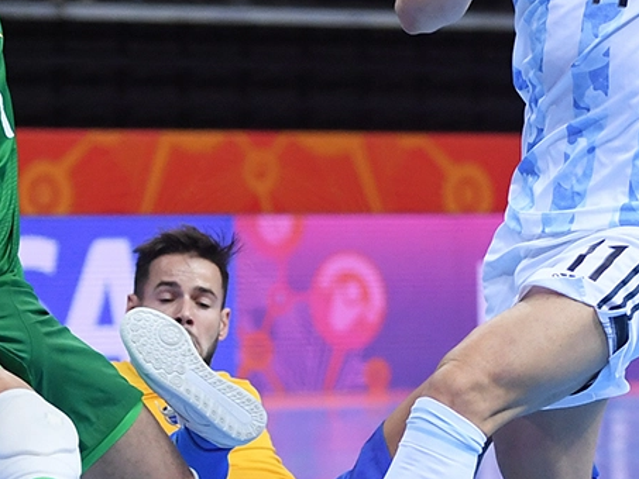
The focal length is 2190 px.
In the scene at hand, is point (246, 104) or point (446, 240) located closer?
point (446, 240)

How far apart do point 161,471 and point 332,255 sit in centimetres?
824

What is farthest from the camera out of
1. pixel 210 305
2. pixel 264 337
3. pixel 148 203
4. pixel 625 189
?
pixel 148 203

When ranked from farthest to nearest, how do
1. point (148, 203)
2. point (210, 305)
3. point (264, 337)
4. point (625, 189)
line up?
point (148, 203), point (264, 337), point (210, 305), point (625, 189)

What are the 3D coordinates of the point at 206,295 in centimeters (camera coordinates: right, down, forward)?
(-30, 15, 590)

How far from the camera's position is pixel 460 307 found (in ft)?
44.4

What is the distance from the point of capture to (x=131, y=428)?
495 centimetres

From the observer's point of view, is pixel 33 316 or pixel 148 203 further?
pixel 148 203

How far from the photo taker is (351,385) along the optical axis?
13166 millimetres

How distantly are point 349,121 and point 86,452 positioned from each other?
39.9 ft

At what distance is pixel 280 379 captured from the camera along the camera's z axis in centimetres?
1286

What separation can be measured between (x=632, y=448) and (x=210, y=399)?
5.74 metres

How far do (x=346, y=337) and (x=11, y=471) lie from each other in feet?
28.4

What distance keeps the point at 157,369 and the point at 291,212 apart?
35.6 feet

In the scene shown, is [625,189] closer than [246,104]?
Yes

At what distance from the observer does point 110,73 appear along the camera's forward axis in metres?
16.1

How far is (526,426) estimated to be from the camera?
16.2 ft

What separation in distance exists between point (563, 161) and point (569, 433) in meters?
0.62

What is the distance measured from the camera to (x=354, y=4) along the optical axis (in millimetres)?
16577

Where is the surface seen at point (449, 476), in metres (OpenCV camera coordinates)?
(0.26, 0.48, 4.48)

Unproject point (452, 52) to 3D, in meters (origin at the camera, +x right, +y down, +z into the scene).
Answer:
(1.05, -1.48, 17.37)

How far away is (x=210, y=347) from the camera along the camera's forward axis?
589cm

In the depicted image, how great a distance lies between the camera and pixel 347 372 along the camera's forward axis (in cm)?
1316
